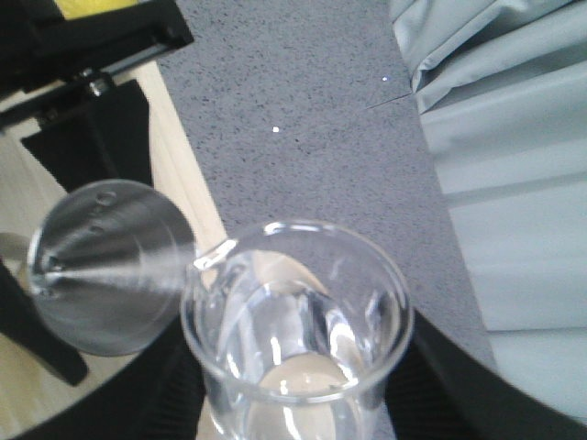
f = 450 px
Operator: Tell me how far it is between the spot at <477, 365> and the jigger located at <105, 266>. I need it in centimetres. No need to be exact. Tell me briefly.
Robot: Approximately 11 cm.
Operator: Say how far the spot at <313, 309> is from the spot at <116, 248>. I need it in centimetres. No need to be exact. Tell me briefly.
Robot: About 6 cm, straight-line.
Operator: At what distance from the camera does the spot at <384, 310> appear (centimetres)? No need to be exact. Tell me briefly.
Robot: It's about 11 cm away.
